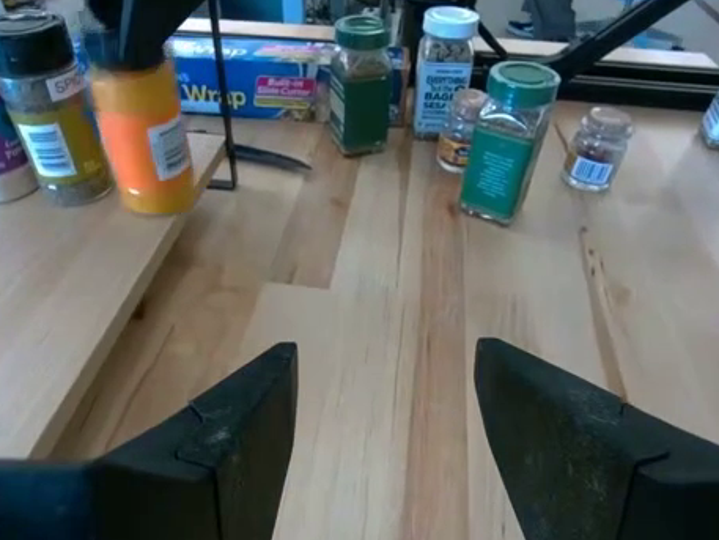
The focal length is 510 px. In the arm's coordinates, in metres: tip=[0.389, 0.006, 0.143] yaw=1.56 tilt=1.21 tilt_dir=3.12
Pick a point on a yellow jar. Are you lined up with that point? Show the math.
Yellow jar: at (49, 104)
Where the gripper would land if lowered straight down: below the picture
Gap right in the picture ≈ -0.167 m
Gap up in the picture ≈ 0.202 m
Picture right, in the arm's axes = (cos(yaw), sin(yaw)) = (cos(1.56), sin(1.56)) = (0.011, 1.000)
Picture up, in the arm's axes = (-sin(yaw), cos(yaw)) = (-1.000, 0.011)
Move = gap right * picture right + gap up * picture up = -0.167 * (0.011, 1.000) + 0.202 * (-1.000, 0.011) = (-0.204, -0.165) m
Target = tip + move = (0.389, 0.006) + (-0.204, -0.165) = (0.185, -0.159) m
Distance to move = sqrt((-0.204)^2 + (-0.165)^2) = 0.262 m
Lined up (within 0.02 m)? 0.262 >= 0.02, so no
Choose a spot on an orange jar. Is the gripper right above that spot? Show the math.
Orange jar: at (142, 129)
Where the gripper would land if lowered straight down: below the picture
Gap right in the picture ≈ -0.117 m
Gap up in the picture ≈ 0.197 m
Picture right, in the arm's axes = (cos(yaw), sin(yaw)) = (cos(1.56), sin(1.56)) = (0.011, 1.000)
Picture up, in the arm's axes = (-sin(yaw), cos(yaw)) = (-1.000, 0.011)
Move = gap right * picture right + gap up * picture up = -0.117 * (0.011, 1.000) + 0.197 * (-1.000, 0.011) = (-0.198, -0.115) m
Target = tip + move = (0.389, 0.006) + (-0.198, -0.115) = (0.191, -0.109) m
Distance to move = sqrt((-0.198)^2 + (-0.115)^2) = 0.229 m
Lined up (within 0.02 m)? 0.229 >= 0.02, so no
